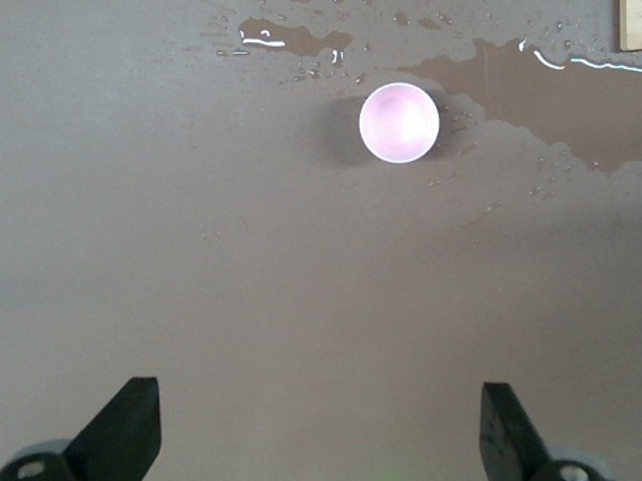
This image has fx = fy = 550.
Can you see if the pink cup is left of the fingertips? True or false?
false
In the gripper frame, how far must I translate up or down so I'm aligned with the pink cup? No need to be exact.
up by 119 mm
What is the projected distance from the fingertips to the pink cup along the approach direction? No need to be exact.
approximately 404 mm
